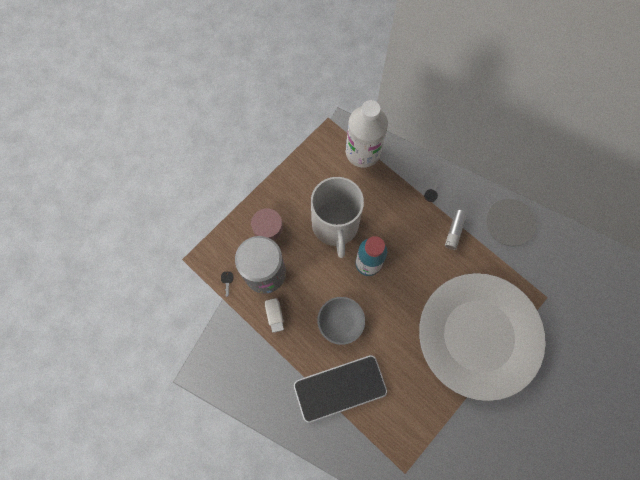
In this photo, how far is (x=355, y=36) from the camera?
182.0cm

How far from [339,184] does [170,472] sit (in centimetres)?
101.5

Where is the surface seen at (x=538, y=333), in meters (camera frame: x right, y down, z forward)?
(0.367, 0.157, 0.876)

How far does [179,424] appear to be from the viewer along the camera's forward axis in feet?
4.794

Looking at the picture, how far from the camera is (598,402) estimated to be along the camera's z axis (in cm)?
86.2

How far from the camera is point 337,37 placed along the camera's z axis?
1819 millimetres

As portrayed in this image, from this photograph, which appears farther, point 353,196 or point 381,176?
point 381,176

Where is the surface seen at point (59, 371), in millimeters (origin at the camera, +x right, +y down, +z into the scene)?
(-750, 379, 1502)

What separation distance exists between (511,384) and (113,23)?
5.722 ft

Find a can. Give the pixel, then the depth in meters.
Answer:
(261, 264), 0.813 meters

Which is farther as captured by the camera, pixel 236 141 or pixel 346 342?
pixel 236 141

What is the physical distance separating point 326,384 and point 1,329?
1164mm

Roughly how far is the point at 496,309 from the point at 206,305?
3.022 feet

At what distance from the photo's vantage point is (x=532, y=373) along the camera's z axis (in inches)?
33.73

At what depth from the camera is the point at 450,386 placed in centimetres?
85.0

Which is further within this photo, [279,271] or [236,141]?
[236,141]

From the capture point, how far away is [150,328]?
153.6 centimetres

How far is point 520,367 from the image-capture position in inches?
34.06

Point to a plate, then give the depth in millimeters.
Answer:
(482, 337), 886 millimeters
